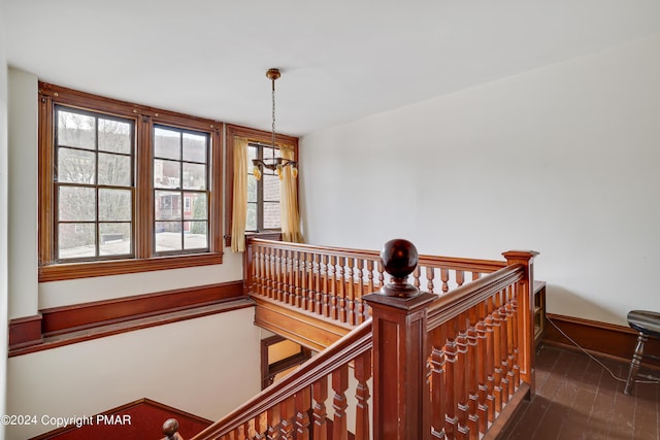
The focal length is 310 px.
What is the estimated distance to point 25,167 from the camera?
3.07 meters

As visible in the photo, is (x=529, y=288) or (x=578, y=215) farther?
(x=578, y=215)

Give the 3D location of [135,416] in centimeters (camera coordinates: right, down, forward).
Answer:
(-217, 220, 350)

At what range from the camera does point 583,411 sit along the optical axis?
6.31 ft

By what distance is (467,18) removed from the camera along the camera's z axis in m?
2.27

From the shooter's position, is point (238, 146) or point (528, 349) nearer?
point (528, 349)

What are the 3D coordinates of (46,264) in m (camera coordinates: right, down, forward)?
(-3.00, 0.47, 3.32)

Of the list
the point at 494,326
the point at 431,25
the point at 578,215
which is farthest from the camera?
the point at 578,215

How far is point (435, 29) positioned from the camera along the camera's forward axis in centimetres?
241

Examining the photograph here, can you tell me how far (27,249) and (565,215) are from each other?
5170 mm

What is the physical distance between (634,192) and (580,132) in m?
0.67

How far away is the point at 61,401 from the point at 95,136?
2849 millimetres

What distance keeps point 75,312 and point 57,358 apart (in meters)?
0.48

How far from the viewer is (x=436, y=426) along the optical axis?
1.21m

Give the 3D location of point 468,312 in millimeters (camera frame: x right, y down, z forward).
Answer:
(620, 415, 1403)

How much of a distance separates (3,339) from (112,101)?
2642mm

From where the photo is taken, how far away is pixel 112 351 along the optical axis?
3.48 m

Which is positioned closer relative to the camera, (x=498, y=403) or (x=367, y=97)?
(x=498, y=403)

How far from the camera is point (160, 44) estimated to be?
258 centimetres

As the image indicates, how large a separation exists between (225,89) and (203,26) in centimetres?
115

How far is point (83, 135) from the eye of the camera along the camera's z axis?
359cm

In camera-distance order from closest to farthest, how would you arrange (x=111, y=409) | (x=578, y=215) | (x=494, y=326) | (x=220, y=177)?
(x=494, y=326), (x=578, y=215), (x=111, y=409), (x=220, y=177)

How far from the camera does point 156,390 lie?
3682mm
